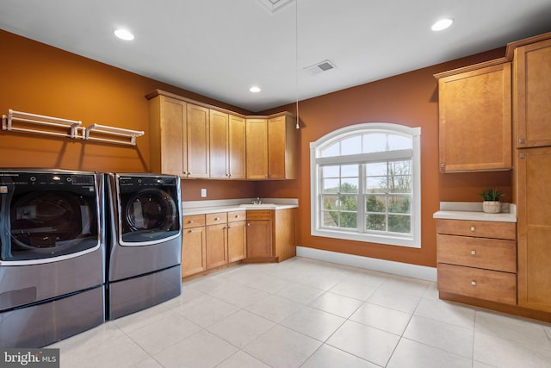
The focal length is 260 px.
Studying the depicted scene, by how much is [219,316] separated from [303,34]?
2900 mm

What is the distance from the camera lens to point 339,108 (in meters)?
4.05

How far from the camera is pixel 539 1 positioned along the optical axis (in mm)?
2123

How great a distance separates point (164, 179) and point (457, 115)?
3.30 meters

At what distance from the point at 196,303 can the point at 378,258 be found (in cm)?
251

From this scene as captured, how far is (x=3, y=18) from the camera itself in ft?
7.38

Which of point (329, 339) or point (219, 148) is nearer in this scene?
point (329, 339)

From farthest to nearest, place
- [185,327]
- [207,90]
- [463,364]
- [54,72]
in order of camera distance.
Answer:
1. [207,90]
2. [54,72]
3. [185,327]
4. [463,364]

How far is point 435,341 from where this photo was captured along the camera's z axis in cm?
201

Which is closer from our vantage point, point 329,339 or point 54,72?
point 329,339

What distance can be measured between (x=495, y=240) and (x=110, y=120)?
14.3 feet

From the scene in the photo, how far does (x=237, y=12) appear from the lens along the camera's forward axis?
225 centimetres

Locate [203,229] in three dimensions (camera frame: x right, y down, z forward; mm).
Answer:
(-988, 627, 3504)

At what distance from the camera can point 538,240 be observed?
89.0 inches

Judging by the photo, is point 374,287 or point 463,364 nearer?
point 463,364

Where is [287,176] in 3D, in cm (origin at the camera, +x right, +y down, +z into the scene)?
(21, -13, 439)

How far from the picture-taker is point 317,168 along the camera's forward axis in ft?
14.3

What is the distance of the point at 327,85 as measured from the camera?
12.7 ft

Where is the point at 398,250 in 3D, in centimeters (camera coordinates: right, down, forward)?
(169, 91, 350)

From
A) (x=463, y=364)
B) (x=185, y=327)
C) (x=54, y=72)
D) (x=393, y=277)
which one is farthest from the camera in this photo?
(x=393, y=277)

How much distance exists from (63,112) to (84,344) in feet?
7.50

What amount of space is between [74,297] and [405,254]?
12.1 feet

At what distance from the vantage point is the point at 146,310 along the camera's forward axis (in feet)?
8.52
